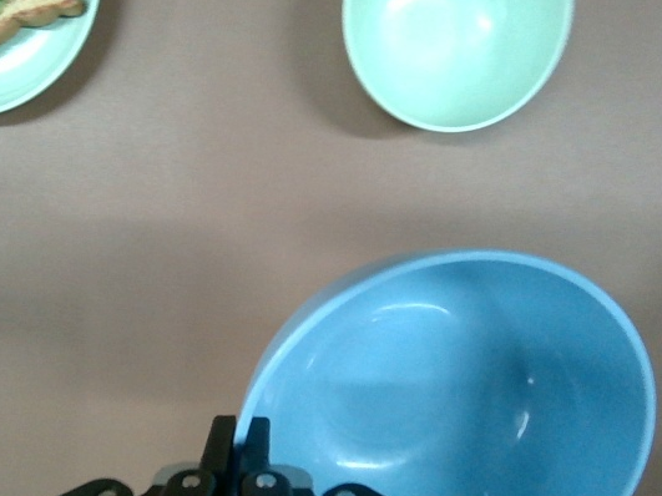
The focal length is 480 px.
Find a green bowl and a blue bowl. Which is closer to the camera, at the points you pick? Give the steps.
Green bowl: at (450, 50), depth ≈ 32.8 cm
Blue bowl: at (475, 385), depth ≈ 19.4 cm
Comparison: 19.4 < 32.8
Closer to the camera: blue bowl
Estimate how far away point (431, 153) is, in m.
0.351
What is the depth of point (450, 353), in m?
0.191
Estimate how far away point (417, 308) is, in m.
0.185
